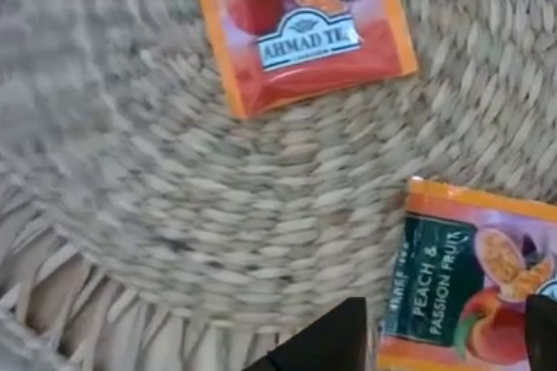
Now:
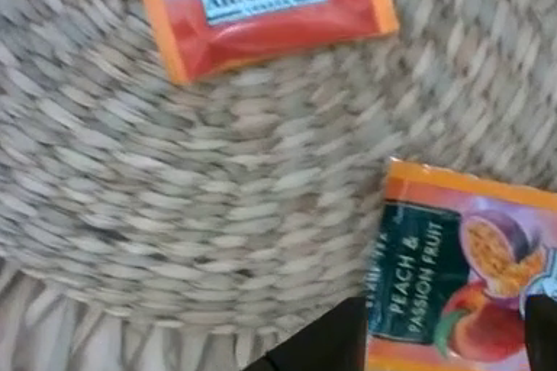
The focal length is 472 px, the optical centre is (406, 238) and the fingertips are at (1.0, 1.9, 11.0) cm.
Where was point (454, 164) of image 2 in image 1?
[470, 183]
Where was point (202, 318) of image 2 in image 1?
[250, 318]
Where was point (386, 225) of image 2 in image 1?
[408, 236]
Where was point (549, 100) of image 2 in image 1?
[553, 126]
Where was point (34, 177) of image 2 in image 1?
[123, 197]
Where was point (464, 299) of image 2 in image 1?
[480, 303]
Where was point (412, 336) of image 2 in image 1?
[433, 338]
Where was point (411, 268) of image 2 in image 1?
[431, 274]
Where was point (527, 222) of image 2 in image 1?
[536, 233]
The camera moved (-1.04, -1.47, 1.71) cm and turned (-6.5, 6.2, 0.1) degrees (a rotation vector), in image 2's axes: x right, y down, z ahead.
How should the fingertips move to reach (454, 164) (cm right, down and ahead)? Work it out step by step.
Match in image 1: (470, 183)
Lens distortion: small
Corrected for the turn = (470, 183) rotated by (6.5, -6.2, -0.1) degrees = (419, 128)
Shift in y = 128 - 164 = -36 px
Pixels from centre = 128 - 238 = -110 px
Depth = (focal length * move down - pixels from centre * move ahead) / shift = (472 * (-1.47) - (-110) * 1.71) / (-36) = (-693.84 - (-188.1)) / (-36) = -505.74 / (-36) = 14.0 cm
Right of the camera = (x - centre x) * depth / focal length = (454 - 406) * 14.0 / 472 = 1.4 cm
Down from the camera = (y - centre y) * depth / focal length = (164 - 238) * 14.0 / 472 = -2.2 cm
Offset = (right, down, depth) - fingertips = (1.4, -2.2, 14.0) - (1.0, 1.9, 11.0) = (0.4, -4.1, 3.0) cm
If I closed now, would that point be between the fingertips? no
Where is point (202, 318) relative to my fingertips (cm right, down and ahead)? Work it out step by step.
Match in image 1: (250, 318)
Lens distortion: small
Corrected for the turn = (250, 318) rotated by (6.5, -6.2, -0.1) degrees = (194, 266)
Shift in y = 266 - 318 = -52 px
Pixels from centre = 266 - 238 = 28 px
Depth = (focal length * move down - pixels from centre * move ahead) / shift = (472 * (-1.47) - 28 * 1.71) / (-52) = (-693.84 - 47.88) / (-52) = -741.72 / (-52) = 14.3 cm
Right of the camera = (x - centre x) * depth / focal length = (202 - 406) * 14.3 / 472 = -6.2 cm
Down from the camera = (y - centre y) * depth / focal length = (318 - 238) * 14.3 / 472 = 2.4 cm
Offset = (right, down, depth) - fingertips = (-6.2, 2.4, 14.3) - (1.0, 1.9, 11.0) = (-7.2, 0.5, 3.3) cm
If I closed now, would that point be between the fingertips? no
